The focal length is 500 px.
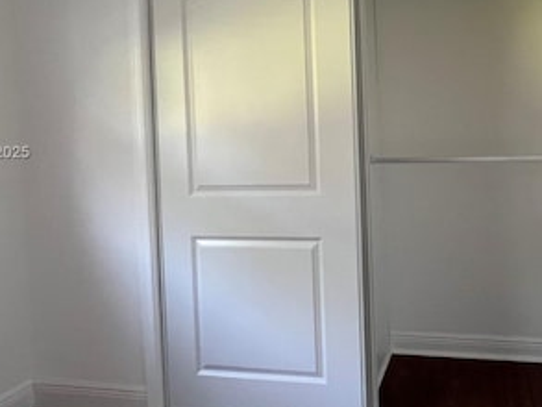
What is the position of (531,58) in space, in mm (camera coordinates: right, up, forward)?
(1367, 760, 2345)

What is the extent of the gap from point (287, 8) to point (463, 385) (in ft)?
6.42

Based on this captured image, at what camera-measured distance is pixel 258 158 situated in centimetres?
215

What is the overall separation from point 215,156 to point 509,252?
1632 millimetres

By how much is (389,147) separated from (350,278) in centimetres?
99

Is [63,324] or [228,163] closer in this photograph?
[228,163]

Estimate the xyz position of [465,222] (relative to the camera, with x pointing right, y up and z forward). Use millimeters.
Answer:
(1087, -113, 2648)

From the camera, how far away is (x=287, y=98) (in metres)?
2.05

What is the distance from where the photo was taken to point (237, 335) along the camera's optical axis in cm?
231

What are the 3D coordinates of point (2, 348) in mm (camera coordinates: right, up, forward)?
(-1117, -614, 2596)

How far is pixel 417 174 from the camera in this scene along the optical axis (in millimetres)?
2712

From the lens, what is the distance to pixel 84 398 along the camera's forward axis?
103 inches

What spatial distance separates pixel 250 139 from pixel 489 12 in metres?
1.45

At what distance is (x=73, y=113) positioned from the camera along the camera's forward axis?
245 cm

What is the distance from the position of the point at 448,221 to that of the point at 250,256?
3.82 feet

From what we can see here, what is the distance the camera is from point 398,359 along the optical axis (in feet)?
9.26

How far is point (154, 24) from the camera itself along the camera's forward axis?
7.37 feet

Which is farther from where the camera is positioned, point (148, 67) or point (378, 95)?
point (378, 95)

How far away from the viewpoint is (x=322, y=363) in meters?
2.16

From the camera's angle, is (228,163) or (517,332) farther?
(517,332)

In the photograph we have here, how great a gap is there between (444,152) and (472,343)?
1083mm
